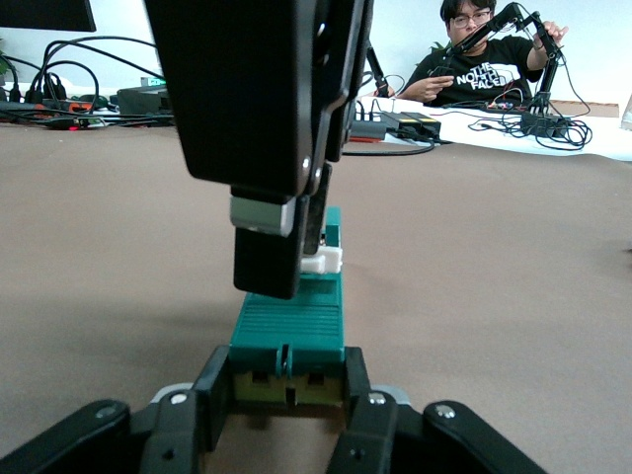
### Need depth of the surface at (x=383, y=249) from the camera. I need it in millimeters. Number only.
280

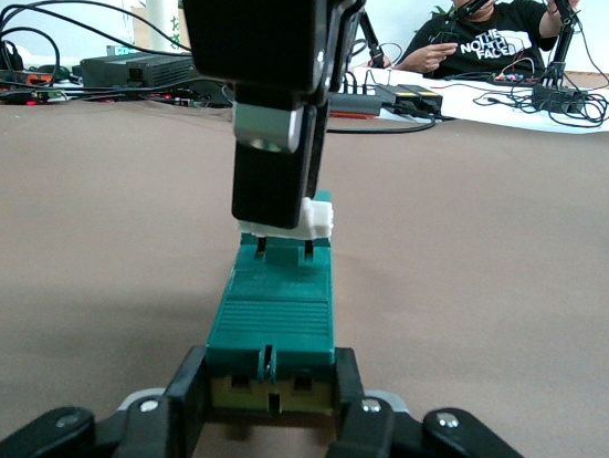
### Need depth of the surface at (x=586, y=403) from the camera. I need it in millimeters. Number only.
161

